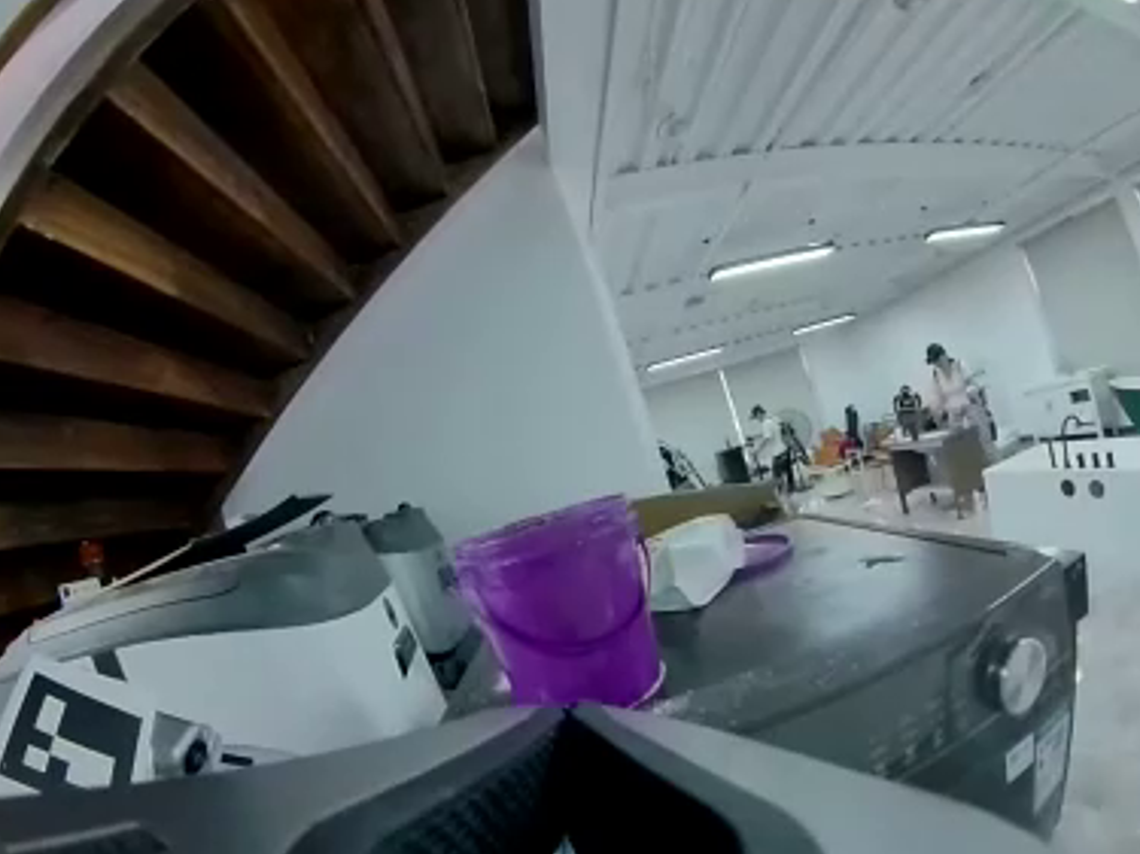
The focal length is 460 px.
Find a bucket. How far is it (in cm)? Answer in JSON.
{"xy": [563, 603], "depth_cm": 33.7}
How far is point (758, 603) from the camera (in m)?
0.484
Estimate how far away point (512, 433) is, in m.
1.703
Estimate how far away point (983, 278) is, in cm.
347.8
